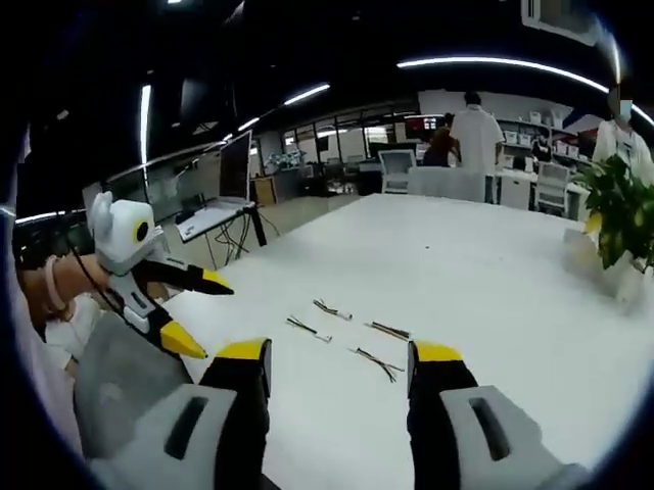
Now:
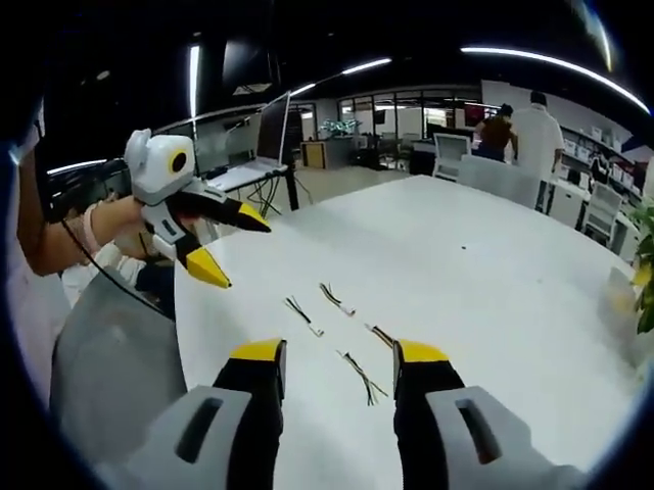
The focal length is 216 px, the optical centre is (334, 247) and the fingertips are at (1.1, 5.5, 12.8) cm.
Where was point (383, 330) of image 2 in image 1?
[381, 324]
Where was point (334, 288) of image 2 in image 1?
[326, 301]
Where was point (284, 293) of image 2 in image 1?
[284, 315]
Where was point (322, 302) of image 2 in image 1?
[320, 315]
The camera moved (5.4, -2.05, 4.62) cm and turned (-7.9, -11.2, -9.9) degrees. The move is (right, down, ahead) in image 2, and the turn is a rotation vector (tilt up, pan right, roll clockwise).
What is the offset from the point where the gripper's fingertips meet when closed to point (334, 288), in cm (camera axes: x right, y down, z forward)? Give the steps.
Match in image 1: (326, 301)
Lens distortion: small
Corrected for the turn = (326, 301) rotated by (7.9, 11.2, 9.9) degrees = (362, 272)
Disparity in x = 362 - 334 = 28 px
Pixels from centre = 362 - 334 = 28 px
Depth = (focal length · move right - pixels from centre · move ahead) / disparity = (216 · 5.4 - 28 · 4.62) / 28 = (1166.4 - 129.36) / 28 = 1037.04 / 28 = 37.0 cm
Right of the camera = (x - centre x) · depth / focal length = (334 - 334) · 37.0 / 216 = 0.0 cm
Down from the camera = (y - centre y) · depth / focal length = (288 - 247) · 37.0 / 216 = 7.0 cm
From the fingertips = (right, down, depth) - fingertips = (0.0, 7.0, 37.0) - (1.1, 5.5, 12.8) = (-1.1, 1.5, 24.2) cm
Would the fingertips close on that exact spot? no
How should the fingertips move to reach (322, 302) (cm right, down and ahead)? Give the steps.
Match in image 1: (320, 315)
Lens distortion: small
Corrected for the turn = (320, 315) rotated by (7.9, 11.2, 9.9) degrees = (353, 284)
Disparity in x = 353 - 322 = 31 px
Pixels from centre = 353 - 334 = 19 px
Depth = (focal length · move right - pixels from centre · move ahead) / disparity = (216 · 5.4 - 19 · 4.62) / 31 = (1166.4 - 87.78) / 31 = 1078.62 / 31 = 34.8 cm
Right of the camera ≈ -1.9 cm
Down from the camera ≈ 9.1 cm
From the fingertips = (right, down, depth) - fingertips = (-1.9, 9.1, 34.8) - (1.1, 5.5, 12.8) = (-3.0, 3.6, 22.0) cm
Would the fingertips close on that exact spot? no
